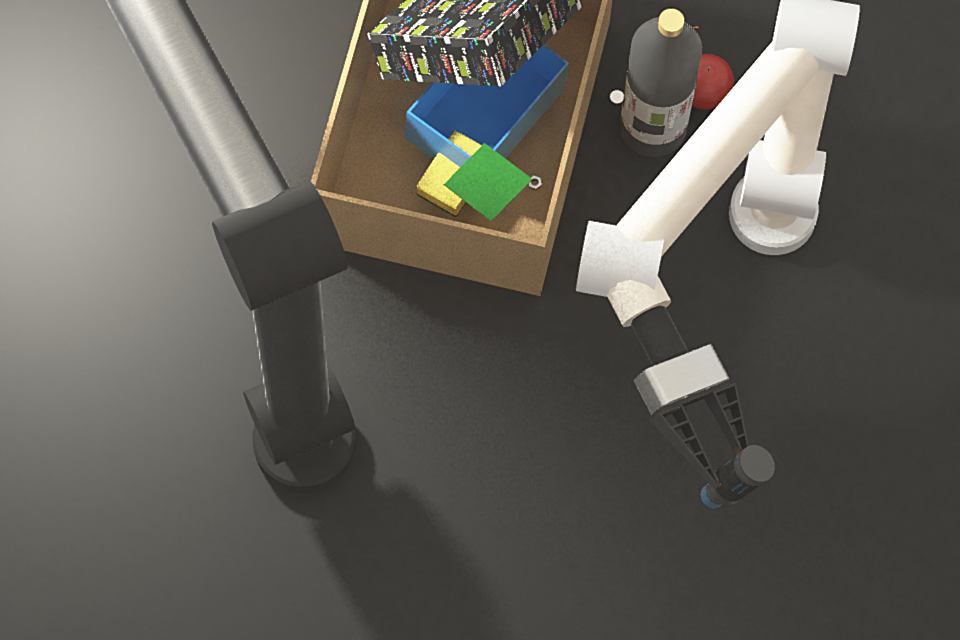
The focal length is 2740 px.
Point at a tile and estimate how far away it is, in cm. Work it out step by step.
Position in the image: (487, 182)
Endpoints: (467, 161), (509, 202)
Span in the image = √((509 − 467)² + (202 − 161)²) = 59 px
True span ≈ 7.8 cm
Distance = focal length × true span ÷ span in the image = 2740 × 7.8 ÷ 59 = 362.2 cm
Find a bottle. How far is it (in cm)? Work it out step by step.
Position in the image: (660, 84)
Endpoints: (627, 76), (694, 89)
Span in the image = √((694 − 627)² + (89 − 76)²) = 68 px
True span ≈ 8.7 cm
Distance = focal length × true span ÷ span in the image = 2740 × 8.7 ÷ 68 = 350.6 cm
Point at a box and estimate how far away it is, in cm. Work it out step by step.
Position in the image: (465, 38)
Endpoints: (370, 43), (545, 43)
Span in the image = 545 − 370 = 175 px
True span ≈ 21.8 cm
Distance = focal length × true span ÷ span in the image = 2740 × 21.8 ÷ 175 = 341.3 cm
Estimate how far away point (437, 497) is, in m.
3.413
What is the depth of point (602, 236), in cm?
326.8
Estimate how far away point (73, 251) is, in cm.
352.1
